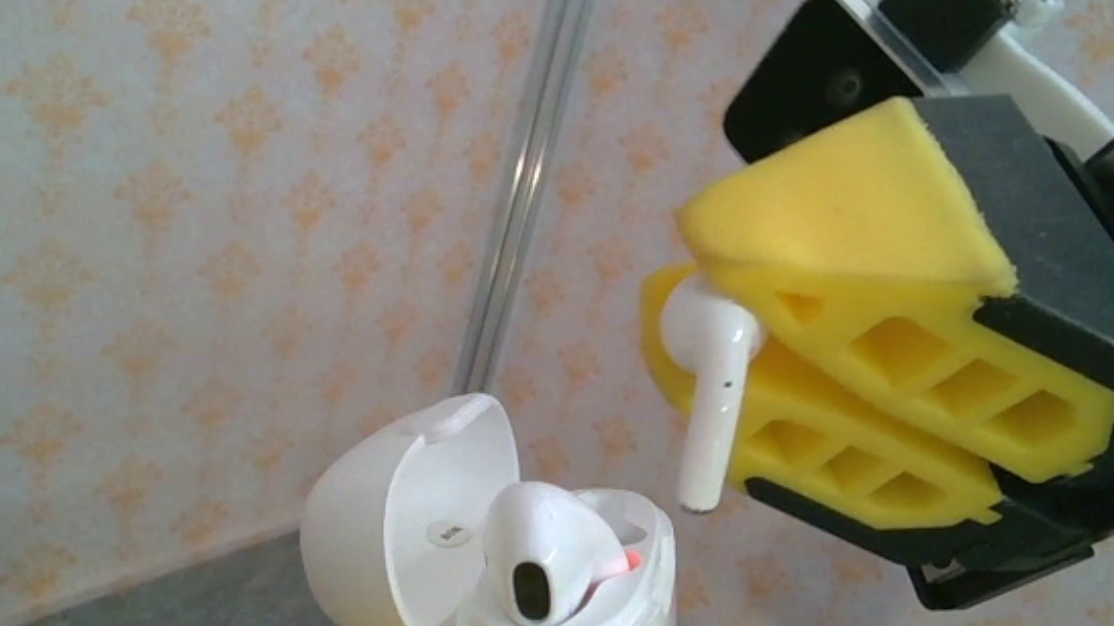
(1) Compute the depth of the white earbud at (549, 547) in camera coordinates. Round it.
Solution: 0.07 metres.
